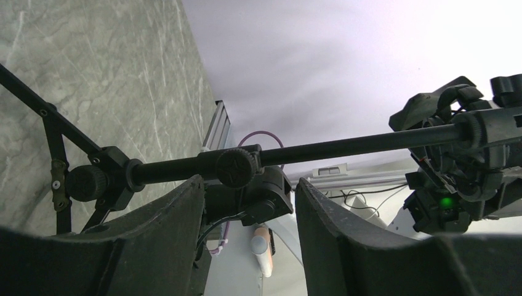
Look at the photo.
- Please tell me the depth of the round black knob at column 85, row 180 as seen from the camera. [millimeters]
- 171 millimetres
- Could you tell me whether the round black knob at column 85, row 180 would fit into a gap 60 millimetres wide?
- yep
